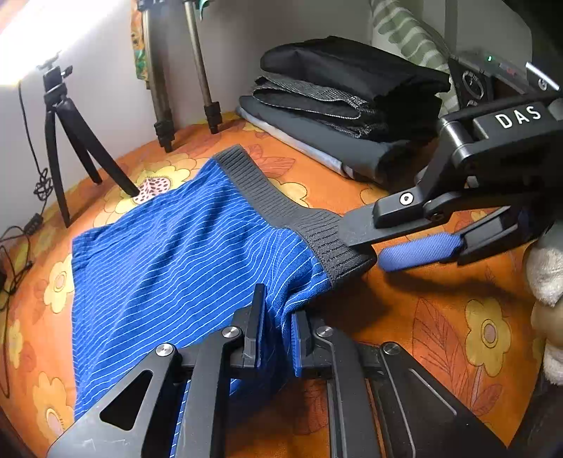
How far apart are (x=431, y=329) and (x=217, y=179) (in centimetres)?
22.2

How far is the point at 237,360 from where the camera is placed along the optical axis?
0.066m

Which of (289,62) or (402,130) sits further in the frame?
(289,62)

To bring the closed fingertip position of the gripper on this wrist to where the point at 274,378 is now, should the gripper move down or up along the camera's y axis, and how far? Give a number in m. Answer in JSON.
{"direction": "down", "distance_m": 0.042}

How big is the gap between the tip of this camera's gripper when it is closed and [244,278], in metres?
0.023

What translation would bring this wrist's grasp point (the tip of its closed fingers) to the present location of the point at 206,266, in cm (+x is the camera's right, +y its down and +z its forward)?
(-4.8, -1.3, 0.9)

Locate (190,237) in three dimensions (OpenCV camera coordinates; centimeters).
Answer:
(-6.6, 0.3, 15.6)

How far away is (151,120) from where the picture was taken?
0.306 metres

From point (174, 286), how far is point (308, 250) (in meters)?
0.093

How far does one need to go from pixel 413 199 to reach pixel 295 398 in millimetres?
117

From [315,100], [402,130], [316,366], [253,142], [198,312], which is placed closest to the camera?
[316,366]

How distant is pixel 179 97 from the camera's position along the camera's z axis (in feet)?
1.027

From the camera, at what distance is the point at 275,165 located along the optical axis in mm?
243

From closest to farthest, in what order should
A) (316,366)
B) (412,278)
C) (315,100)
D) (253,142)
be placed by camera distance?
(316,366) < (412,278) < (315,100) < (253,142)

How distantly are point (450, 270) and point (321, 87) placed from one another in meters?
0.231

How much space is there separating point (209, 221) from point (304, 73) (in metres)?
0.217

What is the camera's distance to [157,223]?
17.1 centimetres

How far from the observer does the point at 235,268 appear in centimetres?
14.1

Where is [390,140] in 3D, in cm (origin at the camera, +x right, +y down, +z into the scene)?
(11.1, -9.2, 17.8)

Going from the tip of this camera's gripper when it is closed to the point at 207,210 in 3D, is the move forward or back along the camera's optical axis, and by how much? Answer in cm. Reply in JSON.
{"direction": "forward", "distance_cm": 4.1}

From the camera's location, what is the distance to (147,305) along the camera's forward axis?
0.397 feet

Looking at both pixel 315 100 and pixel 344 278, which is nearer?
pixel 344 278

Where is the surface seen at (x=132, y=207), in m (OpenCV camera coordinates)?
(-0.166, -0.030, 0.206)

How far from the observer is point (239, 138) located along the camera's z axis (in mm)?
299

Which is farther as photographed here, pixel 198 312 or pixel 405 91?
pixel 405 91

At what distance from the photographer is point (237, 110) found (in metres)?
0.356

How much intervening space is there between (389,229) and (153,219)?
18.8 centimetres
